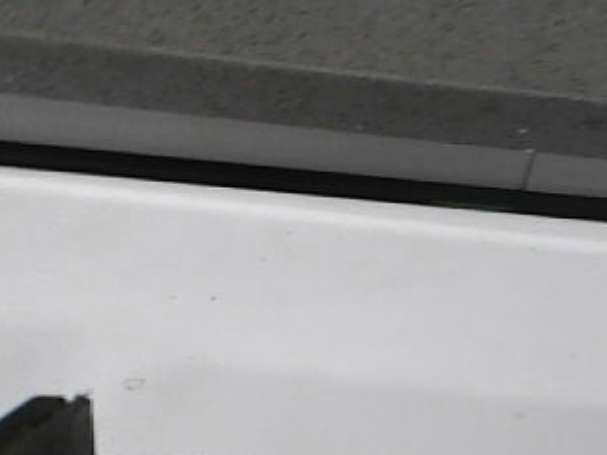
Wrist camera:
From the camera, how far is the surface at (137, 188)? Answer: around 51.6 cm
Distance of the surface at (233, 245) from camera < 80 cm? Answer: yes
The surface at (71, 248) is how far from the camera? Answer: around 49.4 cm
